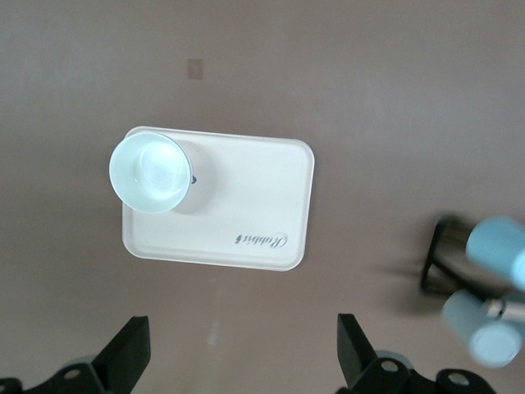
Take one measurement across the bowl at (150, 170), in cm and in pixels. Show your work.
True span ≈ 12.0 cm
Opposite edges: (120, 143), (179, 202)
Span in the image = √((179 − 120)² + (202 − 143)²) = 83 px
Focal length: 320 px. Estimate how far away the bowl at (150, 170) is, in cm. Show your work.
Distance from the camera = focal length × true span ÷ span in the image = 320 × 12.0 ÷ 83 = 46.3 cm
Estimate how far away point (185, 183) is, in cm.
48.5
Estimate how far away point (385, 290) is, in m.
0.564
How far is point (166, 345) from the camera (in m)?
0.591
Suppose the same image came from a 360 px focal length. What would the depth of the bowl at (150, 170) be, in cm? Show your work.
Distance from the camera = focal length × true span ÷ span in the image = 360 × 12.0 ÷ 83 = 52.0 cm
